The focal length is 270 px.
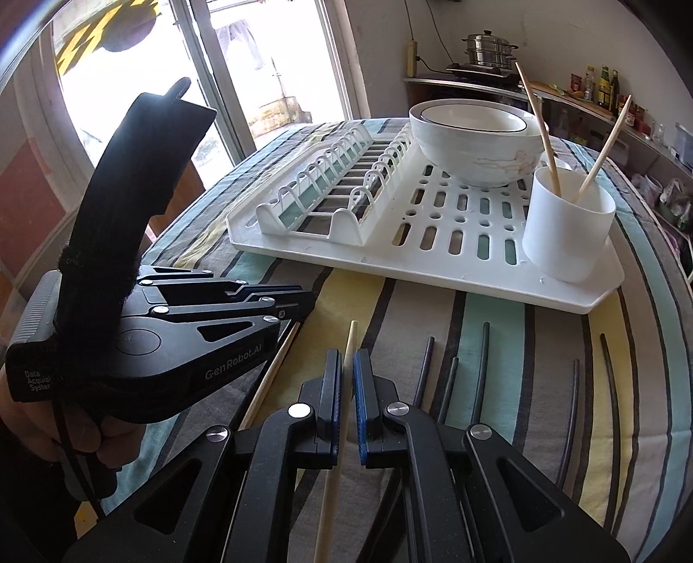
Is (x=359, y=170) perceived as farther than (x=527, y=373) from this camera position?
Yes

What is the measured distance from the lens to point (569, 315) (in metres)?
0.140

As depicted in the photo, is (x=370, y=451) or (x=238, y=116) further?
(x=238, y=116)

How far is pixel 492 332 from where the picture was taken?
0.150 m

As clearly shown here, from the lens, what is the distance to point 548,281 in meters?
0.148

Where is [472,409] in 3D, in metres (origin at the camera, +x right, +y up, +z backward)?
(0.070, -0.065, -0.124)

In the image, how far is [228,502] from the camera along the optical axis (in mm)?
51

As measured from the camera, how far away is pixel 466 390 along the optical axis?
13.1cm

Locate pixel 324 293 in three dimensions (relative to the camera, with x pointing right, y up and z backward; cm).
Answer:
(-1.5, -0.2, -19.9)

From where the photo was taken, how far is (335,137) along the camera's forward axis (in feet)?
1.441

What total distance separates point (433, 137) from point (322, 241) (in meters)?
0.143

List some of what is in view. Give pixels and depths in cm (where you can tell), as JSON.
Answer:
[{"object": "wooden chopstick", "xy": [342, 416]}, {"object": "white cup", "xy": [568, 230], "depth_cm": 12.0}]

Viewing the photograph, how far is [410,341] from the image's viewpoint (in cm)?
16.0

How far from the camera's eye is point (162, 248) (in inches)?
12.39

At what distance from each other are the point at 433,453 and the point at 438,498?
1.6 centimetres

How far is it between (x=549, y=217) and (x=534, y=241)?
0.095ft

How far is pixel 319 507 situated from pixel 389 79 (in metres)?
1.570
